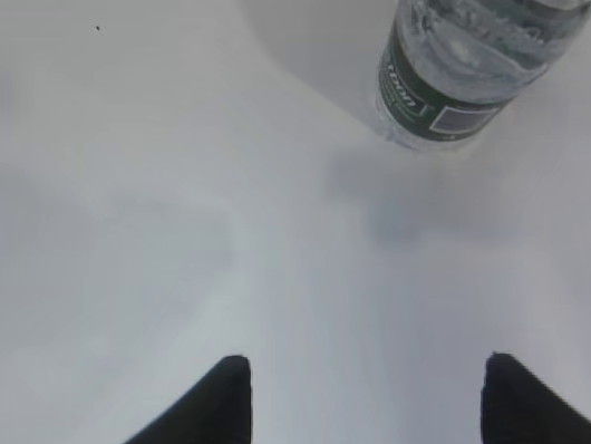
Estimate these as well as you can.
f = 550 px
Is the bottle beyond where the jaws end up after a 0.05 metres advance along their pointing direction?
Yes

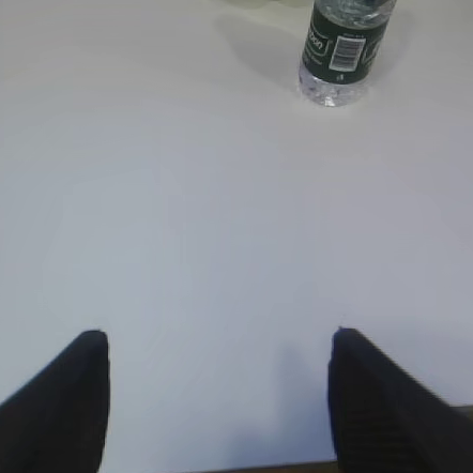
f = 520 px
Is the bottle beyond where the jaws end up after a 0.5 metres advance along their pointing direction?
No

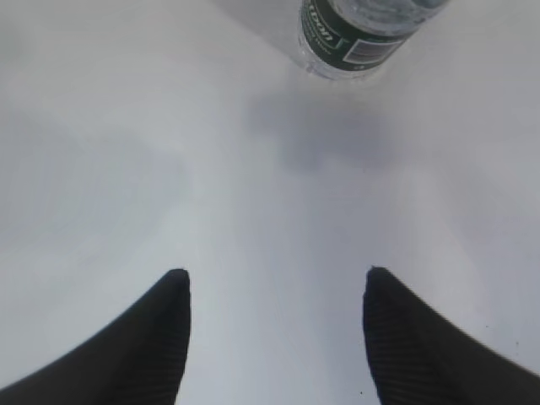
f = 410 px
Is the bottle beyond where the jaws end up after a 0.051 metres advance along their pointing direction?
Yes

